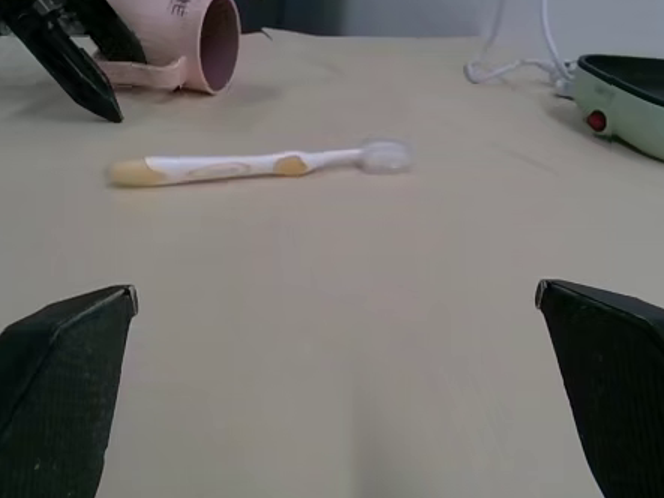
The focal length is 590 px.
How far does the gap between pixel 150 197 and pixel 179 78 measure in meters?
0.18

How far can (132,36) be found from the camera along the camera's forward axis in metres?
0.44

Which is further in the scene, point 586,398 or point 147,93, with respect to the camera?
point 147,93

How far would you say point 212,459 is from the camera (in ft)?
0.54

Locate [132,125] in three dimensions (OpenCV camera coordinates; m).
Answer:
(-0.137, -0.085, 0.401)

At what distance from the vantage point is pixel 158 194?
309 millimetres

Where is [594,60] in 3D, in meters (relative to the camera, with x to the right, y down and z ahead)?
(0.246, -0.177, 0.560)

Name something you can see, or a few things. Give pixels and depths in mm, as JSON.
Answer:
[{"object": "mug", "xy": [176, 39], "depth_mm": 437}]

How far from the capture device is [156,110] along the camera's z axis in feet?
1.44

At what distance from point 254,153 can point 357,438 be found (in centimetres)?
24.0

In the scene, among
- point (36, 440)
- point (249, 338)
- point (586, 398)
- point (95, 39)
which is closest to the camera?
point (36, 440)

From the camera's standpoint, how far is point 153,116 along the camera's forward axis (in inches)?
16.69

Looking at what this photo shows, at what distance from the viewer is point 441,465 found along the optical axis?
17.1 cm

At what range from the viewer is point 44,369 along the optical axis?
6.7 cm

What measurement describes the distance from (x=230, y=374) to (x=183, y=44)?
31.9cm

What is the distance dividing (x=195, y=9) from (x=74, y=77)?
116mm

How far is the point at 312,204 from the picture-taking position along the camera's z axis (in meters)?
0.32
